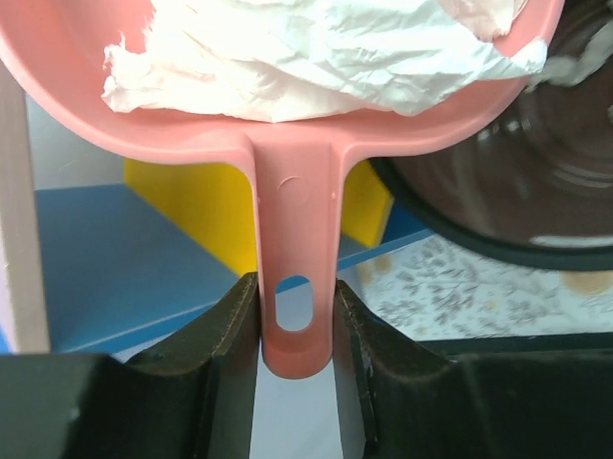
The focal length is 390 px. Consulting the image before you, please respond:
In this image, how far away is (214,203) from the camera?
26.5 cm

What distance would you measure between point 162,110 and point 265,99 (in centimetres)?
3.4

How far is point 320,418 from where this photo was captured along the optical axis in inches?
18.38

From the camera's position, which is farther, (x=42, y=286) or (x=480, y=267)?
(x=480, y=267)

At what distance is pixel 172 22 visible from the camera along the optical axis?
0.095 m

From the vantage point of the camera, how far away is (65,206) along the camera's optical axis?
0.310m

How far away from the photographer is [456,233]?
0.609ft

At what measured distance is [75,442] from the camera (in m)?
0.032

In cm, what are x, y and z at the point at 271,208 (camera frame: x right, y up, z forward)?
(-1.0, 0.6, 11.5)

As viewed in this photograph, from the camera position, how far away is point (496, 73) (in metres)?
0.090

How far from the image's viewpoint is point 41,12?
9.9 cm

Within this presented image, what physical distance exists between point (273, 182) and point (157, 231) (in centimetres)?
21.0

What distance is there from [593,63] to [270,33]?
0.352m

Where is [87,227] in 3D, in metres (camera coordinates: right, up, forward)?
(-0.160, 0.001, 0.283)

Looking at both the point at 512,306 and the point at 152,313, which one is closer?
the point at 152,313

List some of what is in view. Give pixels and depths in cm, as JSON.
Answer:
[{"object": "handle", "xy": [296, 243], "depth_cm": 12.1}]

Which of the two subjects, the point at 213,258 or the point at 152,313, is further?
the point at 213,258

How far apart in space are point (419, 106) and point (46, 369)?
0.292ft
